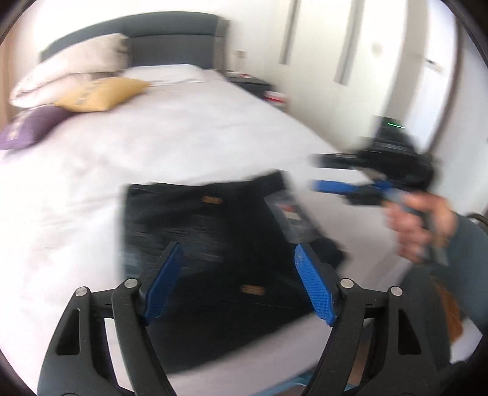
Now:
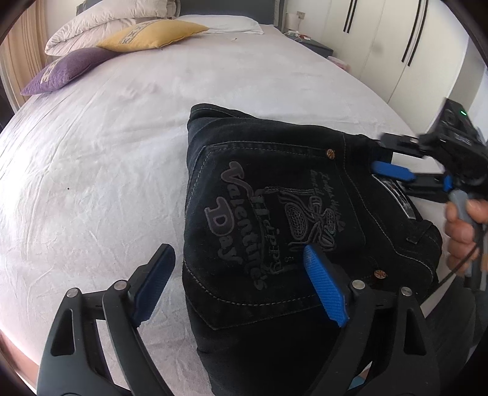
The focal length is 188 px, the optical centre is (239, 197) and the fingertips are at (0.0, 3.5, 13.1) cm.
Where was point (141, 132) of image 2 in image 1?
[93, 204]
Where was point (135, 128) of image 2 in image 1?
[89, 199]
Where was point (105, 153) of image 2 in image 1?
[66, 222]
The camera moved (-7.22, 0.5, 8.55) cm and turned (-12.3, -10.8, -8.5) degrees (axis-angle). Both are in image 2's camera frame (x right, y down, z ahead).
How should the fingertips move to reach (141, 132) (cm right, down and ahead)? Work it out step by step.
Match in image 1: (93, 204)
Lens distortion: too large to triangulate
Depth by eye ≈ 24.9 cm
Right of the camera ≈ -15.2 cm
Down from the camera ≈ -10.0 cm
From the fingertips = (right, down, depth) - fingertips = (-15.2, -10.0, 24.9) - (0.0, 3.5, 13.1) = (-15.2, -13.5, 11.8) cm
Between the fingers? no
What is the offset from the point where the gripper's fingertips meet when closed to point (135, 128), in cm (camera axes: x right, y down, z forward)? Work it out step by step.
Match in image 1: (89, 199)
Lens distortion: too large to triangulate
Depth by eye ≈ 25.7 cm
Right of the camera ≈ -16.9 cm
Down from the camera ≈ -11.3 cm
From the fingertips = (right, down, depth) - fingertips = (-16.9, -11.3, 25.7) - (0.0, 3.5, 13.1) = (-16.9, -14.8, 12.6) cm
Between the fingers? no
